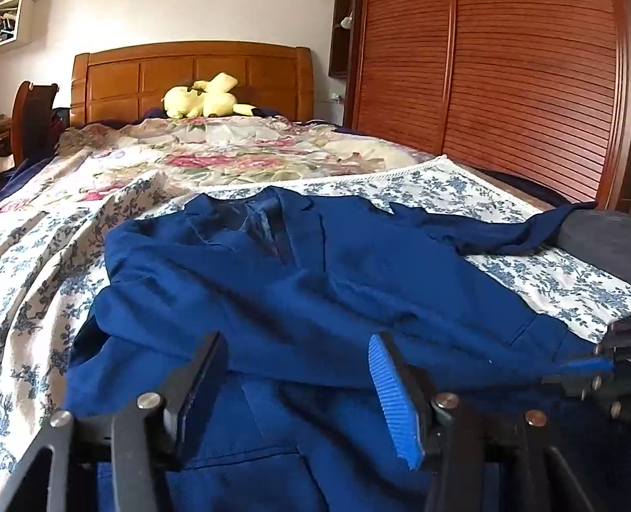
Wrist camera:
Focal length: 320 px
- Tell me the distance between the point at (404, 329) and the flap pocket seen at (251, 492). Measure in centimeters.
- That's roughly 19.7 centimeters.
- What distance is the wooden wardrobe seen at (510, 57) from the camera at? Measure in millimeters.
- Maybe 747 millimeters.
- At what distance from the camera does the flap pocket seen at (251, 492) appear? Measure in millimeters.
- Around 126 millimeters.
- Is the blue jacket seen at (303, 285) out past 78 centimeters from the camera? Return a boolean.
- False
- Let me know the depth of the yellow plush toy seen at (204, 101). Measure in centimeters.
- The yellow plush toy seen at (204, 101) sits about 141.5 centimeters away.
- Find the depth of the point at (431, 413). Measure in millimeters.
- Depth: 73 millimeters.
